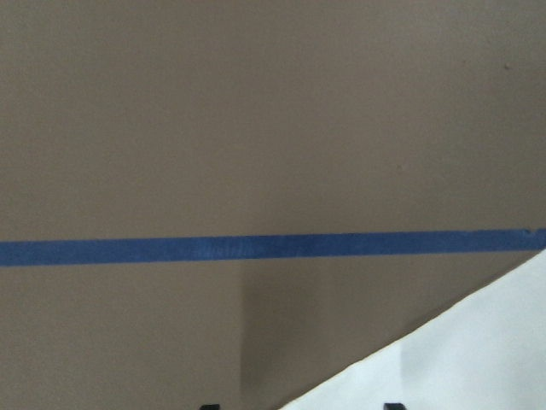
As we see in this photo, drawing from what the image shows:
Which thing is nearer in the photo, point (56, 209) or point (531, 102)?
point (56, 209)

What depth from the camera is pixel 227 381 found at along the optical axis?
0.542 feet

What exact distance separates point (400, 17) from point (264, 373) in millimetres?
166

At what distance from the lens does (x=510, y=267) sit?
0.587 ft

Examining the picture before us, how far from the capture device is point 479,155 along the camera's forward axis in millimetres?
179

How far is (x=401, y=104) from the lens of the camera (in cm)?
17.6

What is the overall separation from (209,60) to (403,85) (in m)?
0.085

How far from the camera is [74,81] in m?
0.162

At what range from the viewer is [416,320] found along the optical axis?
174mm

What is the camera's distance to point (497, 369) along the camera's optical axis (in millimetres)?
176

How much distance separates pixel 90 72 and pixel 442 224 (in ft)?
0.535

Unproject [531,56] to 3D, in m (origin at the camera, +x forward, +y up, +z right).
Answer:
(0.182, 0.070, 0.119)

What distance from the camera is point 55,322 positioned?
0.159 meters

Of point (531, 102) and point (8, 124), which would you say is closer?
point (8, 124)

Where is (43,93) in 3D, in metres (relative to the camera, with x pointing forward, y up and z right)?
(0.161, 0.046, -0.093)

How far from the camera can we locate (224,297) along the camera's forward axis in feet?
0.544

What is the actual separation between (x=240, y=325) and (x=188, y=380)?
31 millimetres

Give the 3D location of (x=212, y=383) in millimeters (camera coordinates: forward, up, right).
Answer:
(164, -73, -25)

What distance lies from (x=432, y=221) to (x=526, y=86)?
77mm

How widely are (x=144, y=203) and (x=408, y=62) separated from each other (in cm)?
13.0
